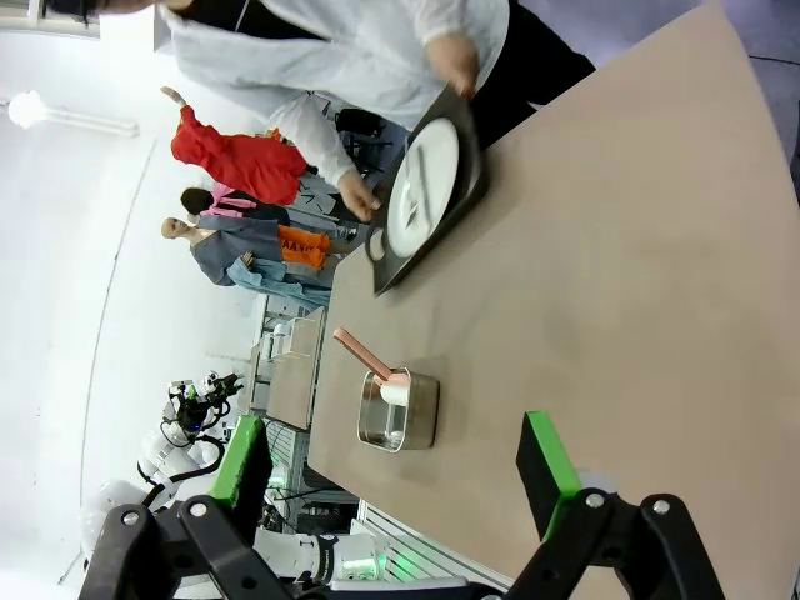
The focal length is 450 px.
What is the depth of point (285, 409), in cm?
247.8
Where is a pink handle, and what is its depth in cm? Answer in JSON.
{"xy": [356, 349], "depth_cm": 67.7}
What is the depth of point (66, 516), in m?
3.542
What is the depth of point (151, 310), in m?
4.333
